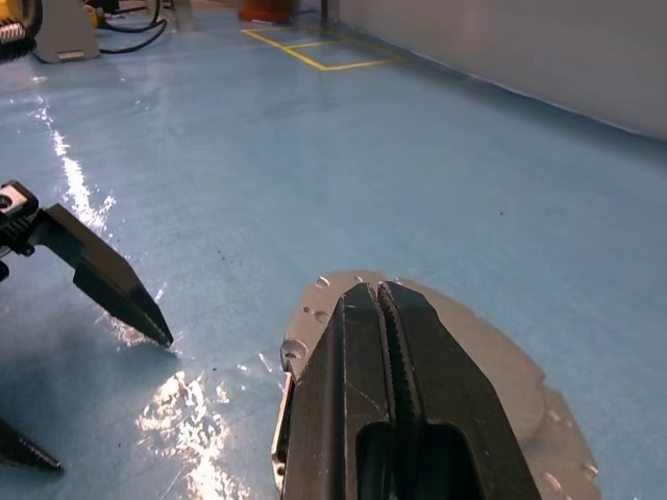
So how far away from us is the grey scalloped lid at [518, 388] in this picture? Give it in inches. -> 4.0 in
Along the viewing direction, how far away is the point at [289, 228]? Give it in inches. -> 11.1 in
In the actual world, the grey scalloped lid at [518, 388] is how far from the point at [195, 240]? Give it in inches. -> 8.5 in
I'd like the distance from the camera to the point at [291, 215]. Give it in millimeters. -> 295 mm
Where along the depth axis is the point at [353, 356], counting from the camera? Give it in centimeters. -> 6.9 cm
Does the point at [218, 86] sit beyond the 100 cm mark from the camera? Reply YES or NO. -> NO
